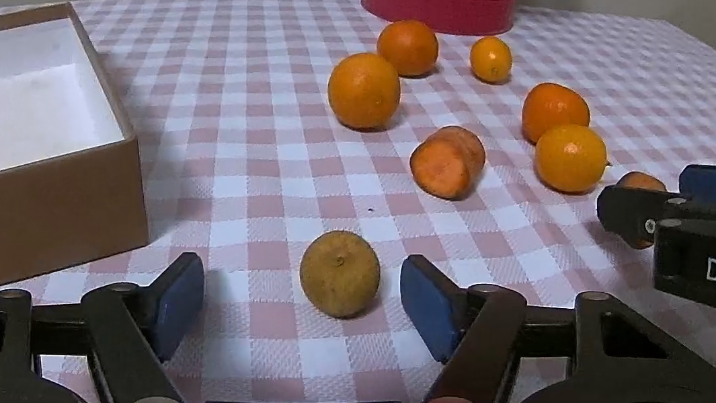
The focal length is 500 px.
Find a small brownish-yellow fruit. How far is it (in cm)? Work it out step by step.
Position in the image: (339, 266)
Edge pixels: (310, 244), (370, 303)
Span in pixels = √((370 − 310)² + (303 − 244)²) = 84 px
Physical span ≈ 2.7 cm
Depth = focal length × physical span / span in pixels = 500 × 2.7 / 84 = 16.1 cm
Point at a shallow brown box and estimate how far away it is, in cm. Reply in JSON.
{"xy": [40, 190], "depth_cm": 14.9}
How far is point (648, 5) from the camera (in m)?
0.588
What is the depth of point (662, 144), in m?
0.272
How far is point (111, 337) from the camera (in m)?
0.081
